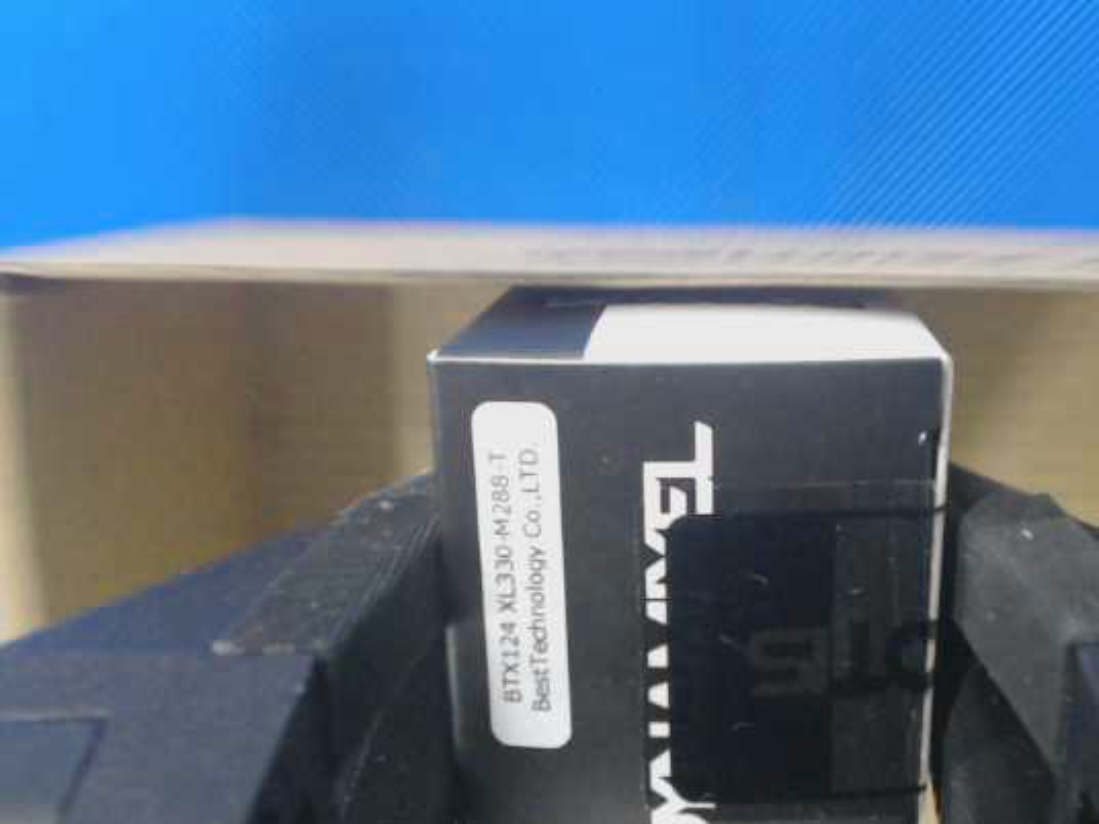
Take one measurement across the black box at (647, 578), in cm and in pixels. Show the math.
Actual size ~ 4.5 cm
Endpoints: (446, 577), (938, 580)
Size in pixels = sqrt((938 - 446)**2 + (580 - 577)**2) = 492 px
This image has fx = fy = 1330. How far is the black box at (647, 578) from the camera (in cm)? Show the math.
Depth = focal length * actual size / size in pixels = 1330 * 4.5 / 492 = 12.2 cm
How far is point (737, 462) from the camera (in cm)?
11.7
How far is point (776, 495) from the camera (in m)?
0.118
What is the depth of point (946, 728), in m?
0.129
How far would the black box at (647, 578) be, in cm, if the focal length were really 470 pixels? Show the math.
Depth = focal length * actual size / size in pixels = 470 * 4.5 / 492 = 4.3 cm
